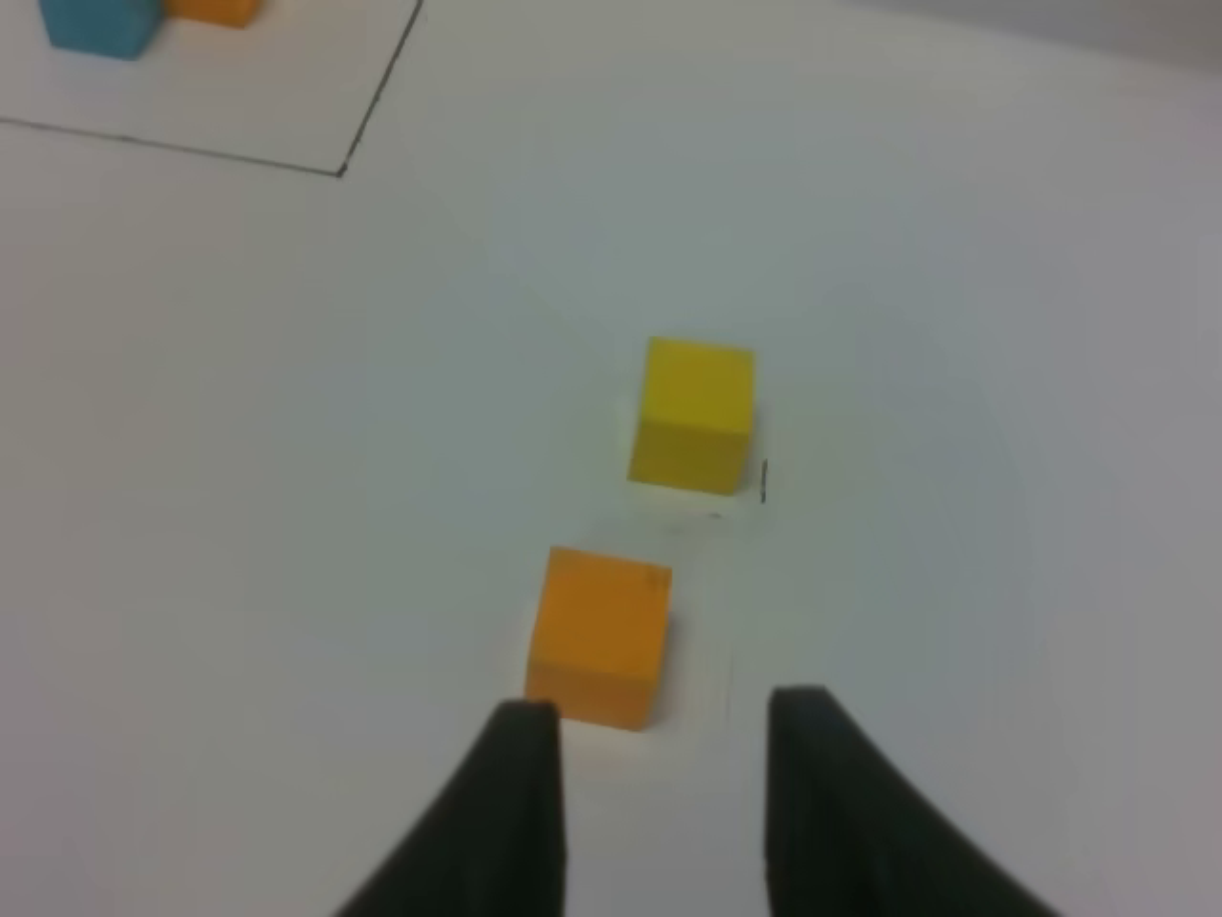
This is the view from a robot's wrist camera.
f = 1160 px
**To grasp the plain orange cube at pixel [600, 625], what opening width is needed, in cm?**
3.9 centimeters

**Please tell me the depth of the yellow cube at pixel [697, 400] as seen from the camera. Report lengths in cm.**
41.4 centimeters

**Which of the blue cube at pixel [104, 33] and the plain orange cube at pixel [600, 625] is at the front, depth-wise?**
the plain orange cube

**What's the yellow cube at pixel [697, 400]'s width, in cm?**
4.0 centimeters

